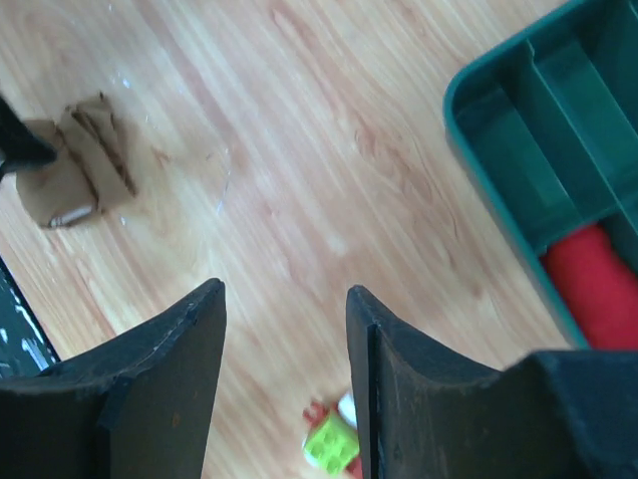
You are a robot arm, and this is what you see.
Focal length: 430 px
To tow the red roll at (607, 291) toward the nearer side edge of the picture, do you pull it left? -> no
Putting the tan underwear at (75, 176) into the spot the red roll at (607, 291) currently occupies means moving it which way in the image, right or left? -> right
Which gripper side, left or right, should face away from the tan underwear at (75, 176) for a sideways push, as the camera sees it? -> right
